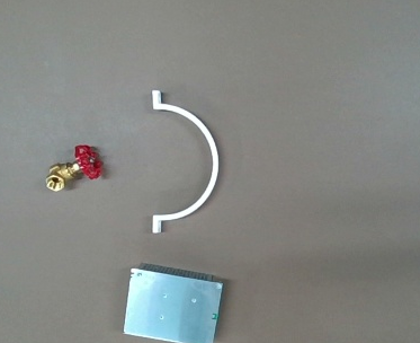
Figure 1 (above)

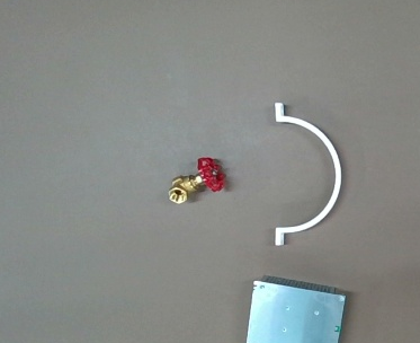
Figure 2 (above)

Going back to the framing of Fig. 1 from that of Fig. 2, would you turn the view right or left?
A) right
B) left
A) right
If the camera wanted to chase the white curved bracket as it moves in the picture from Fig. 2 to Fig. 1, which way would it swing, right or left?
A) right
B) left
B) left
